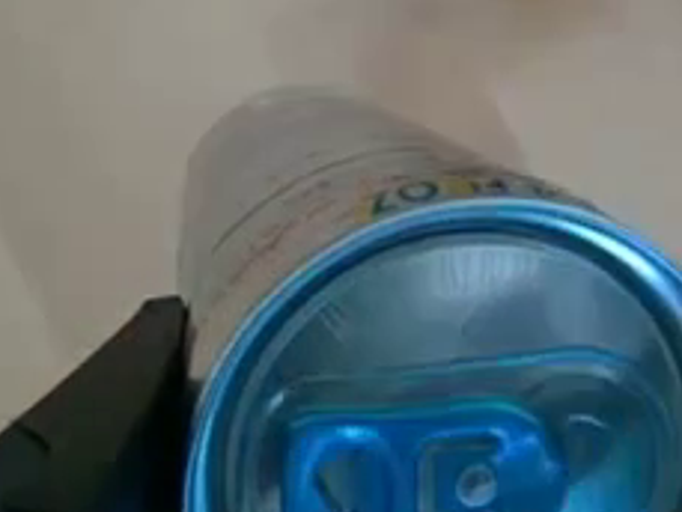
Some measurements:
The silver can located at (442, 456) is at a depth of 8.6 cm.
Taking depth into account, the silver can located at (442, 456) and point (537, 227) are 2.1 cm apart.
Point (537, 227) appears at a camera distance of 8.4 cm.
